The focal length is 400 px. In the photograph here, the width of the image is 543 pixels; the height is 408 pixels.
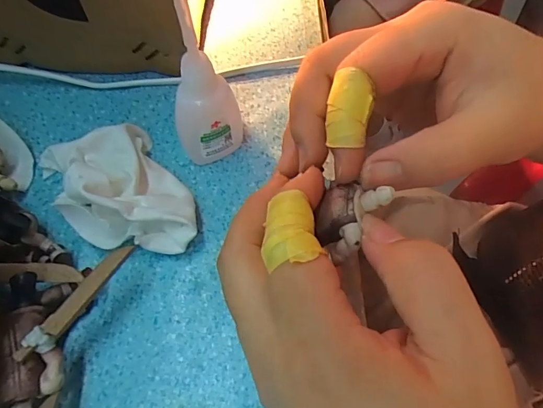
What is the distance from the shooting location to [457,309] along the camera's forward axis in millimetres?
114

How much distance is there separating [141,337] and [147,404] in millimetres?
29

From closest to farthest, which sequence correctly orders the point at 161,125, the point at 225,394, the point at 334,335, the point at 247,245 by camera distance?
1. the point at 334,335
2. the point at 247,245
3. the point at 225,394
4. the point at 161,125

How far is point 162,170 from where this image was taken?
0.221 metres

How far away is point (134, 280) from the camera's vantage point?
7.81 inches

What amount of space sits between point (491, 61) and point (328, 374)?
125 mm

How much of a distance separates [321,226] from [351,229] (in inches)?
0.48

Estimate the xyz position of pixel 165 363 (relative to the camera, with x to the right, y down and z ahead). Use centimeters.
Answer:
(-4.8, 7.1, 18.0)

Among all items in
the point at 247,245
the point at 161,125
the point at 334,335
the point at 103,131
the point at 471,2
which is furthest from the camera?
the point at 471,2

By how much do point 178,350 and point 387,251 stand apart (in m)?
0.108

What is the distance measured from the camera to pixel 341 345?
0.109m

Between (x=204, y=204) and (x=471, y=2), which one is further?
(x=471, y=2)

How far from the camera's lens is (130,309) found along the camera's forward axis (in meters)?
0.192

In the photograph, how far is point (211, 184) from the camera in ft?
0.739

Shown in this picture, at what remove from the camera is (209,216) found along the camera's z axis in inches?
8.49

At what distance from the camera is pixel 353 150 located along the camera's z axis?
14.7cm

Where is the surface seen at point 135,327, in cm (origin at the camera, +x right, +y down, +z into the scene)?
(-6.3, 5.7, 18.8)

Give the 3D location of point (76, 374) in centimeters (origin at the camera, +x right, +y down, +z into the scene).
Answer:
(-8.6, 7.5, 17.7)

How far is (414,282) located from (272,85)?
18.0 centimetres

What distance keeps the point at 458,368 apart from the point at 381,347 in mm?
20

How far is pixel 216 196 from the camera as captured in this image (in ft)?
0.727

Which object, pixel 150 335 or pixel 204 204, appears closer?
pixel 150 335

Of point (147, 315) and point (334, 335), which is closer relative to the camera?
point (334, 335)
